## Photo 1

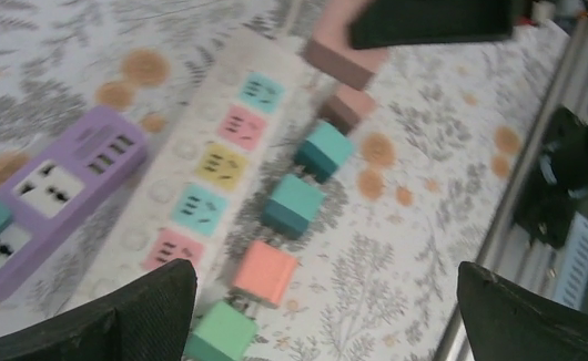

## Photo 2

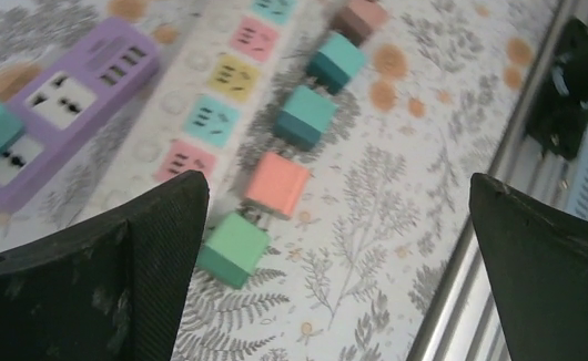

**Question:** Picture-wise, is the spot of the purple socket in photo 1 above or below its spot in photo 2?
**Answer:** below

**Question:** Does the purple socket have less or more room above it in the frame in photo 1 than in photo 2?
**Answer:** more

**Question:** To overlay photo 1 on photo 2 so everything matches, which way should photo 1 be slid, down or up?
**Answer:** up

